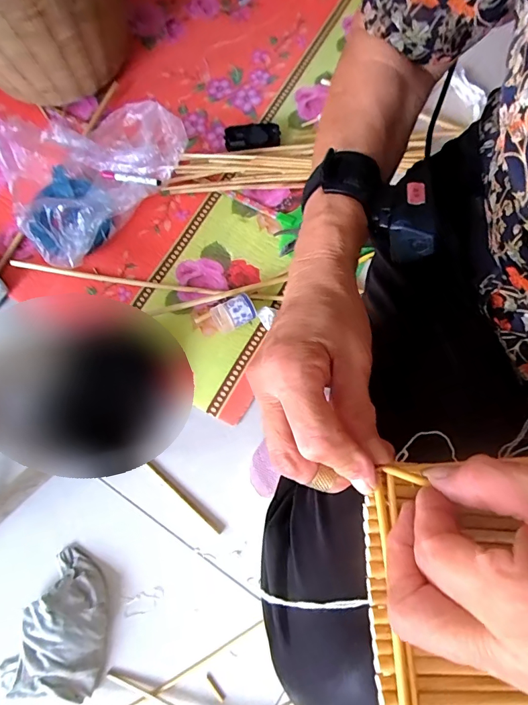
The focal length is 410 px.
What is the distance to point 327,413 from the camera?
19.9cm

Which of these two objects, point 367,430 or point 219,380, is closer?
point 367,430

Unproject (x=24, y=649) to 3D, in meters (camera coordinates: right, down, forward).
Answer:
(-0.342, 0.422, 0.596)

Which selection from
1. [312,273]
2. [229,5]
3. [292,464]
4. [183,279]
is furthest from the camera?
[229,5]

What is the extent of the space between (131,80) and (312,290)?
0.930 metres

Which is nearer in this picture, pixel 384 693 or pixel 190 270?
pixel 384 693

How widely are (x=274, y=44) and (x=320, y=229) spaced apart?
0.947 m

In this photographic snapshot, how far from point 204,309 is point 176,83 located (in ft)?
1.892

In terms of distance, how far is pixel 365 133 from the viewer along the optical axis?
28.5cm

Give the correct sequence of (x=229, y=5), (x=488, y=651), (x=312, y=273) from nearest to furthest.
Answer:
(x=488, y=651)
(x=312, y=273)
(x=229, y=5)

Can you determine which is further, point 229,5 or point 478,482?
point 229,5

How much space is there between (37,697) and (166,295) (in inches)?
25.37

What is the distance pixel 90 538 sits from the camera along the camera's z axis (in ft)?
2.203

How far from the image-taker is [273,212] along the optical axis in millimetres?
798

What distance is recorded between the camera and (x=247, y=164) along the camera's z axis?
80.1 cm

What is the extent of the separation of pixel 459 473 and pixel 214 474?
55.2 cm

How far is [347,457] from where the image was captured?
202 mm

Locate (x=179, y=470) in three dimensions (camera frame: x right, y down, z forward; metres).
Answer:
(-0.142, 0.197, 0.693)

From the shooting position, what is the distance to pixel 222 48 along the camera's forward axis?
0.961 metres

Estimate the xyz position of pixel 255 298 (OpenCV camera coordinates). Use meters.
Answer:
(-0.015, -0.101, 0.752)

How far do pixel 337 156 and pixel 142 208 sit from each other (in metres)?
0.599

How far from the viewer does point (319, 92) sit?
902 millimetres

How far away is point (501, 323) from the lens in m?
0.281
